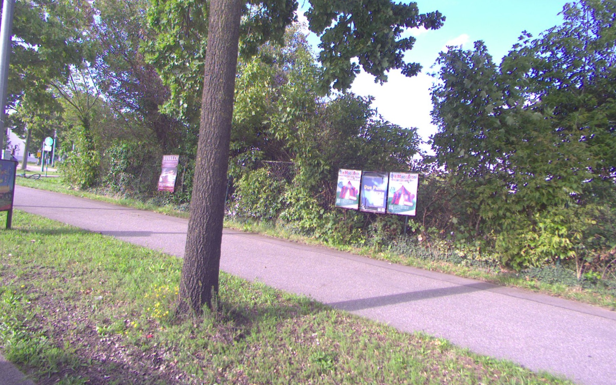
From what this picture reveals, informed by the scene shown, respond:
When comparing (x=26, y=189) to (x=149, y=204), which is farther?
(x=26, y=189)

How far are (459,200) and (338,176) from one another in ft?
10.7

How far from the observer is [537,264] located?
6.17 m

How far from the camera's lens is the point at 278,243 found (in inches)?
311

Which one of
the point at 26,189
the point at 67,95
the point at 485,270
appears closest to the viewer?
the point at 485,270

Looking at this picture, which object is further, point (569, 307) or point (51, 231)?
point (51, 231)

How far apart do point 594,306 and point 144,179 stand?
41.1ft

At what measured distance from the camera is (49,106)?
9.54 m

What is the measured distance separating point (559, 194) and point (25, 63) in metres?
12.0

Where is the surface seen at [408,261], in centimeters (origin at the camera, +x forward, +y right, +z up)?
(690, 199, -132)

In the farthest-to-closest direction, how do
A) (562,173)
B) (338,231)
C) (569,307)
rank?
(338,231) > (562,173) > (569,307)

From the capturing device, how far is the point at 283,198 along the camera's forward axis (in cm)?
902

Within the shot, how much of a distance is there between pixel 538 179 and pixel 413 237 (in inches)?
109

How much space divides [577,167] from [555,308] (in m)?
2.56

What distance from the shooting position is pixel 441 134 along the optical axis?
26.3 feet

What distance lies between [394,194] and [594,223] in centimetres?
336

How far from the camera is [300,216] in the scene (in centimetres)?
878

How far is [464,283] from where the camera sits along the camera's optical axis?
231 inches

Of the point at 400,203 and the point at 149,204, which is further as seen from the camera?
the point at 149,204

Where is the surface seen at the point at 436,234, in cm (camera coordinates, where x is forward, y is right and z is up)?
(812, 300, -95)

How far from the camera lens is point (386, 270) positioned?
6256 millimetres

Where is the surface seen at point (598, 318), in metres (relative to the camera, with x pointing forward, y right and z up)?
(4.77, 3.99, -1.66)

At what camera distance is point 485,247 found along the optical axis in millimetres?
6601
